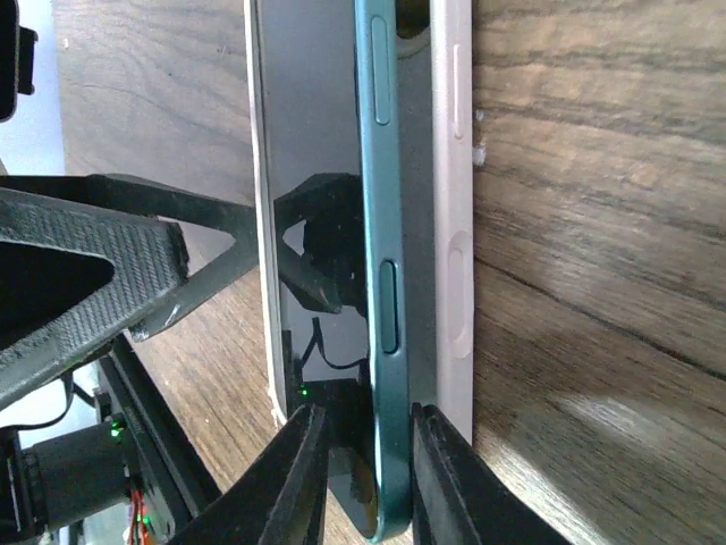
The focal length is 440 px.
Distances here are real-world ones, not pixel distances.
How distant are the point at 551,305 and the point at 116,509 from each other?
0.54 metres

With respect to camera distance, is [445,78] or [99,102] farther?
[99,102]

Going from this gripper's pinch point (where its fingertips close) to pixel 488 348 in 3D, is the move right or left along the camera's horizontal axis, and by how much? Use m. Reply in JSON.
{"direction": "right", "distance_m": 0.027}

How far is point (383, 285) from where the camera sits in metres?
0.08

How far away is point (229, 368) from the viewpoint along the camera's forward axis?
0.20m

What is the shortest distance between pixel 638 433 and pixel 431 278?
0.153ft

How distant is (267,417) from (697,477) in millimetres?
149

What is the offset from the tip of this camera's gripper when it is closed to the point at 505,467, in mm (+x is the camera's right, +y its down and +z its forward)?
(31, 9, 4)

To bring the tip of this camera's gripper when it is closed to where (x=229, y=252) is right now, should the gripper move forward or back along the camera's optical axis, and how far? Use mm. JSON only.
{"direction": "forward", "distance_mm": 57}

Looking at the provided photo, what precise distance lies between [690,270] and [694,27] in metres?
0.04

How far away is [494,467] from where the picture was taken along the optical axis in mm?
101

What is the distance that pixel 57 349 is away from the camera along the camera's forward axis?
0.341ft

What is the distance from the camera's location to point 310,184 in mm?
111

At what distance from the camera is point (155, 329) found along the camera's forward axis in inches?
6.55

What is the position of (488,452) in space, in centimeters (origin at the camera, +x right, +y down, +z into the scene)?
(2.9, 4.2, 10.2)

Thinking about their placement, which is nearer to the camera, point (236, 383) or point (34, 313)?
point (34, 313)

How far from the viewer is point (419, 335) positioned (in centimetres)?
9.7

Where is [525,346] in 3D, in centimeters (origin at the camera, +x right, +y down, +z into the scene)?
(3.4, 1.5, 9.1)

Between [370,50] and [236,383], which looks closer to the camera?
[370,50]

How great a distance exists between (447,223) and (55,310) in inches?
4.34

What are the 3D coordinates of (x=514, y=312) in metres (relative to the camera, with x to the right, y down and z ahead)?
(0.032, 0.008, 0.092)

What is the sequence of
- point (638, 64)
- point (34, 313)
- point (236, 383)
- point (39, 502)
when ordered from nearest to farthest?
point (638, 64)
point (34, 313)
point (236, 383)
point (39, 502)

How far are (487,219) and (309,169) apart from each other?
46 mm

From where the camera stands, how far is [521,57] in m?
0.08

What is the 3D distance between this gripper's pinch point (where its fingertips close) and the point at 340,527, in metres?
0.07

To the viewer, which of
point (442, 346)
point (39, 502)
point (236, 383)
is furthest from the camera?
point (39, 502)

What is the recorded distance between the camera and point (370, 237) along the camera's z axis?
81mm
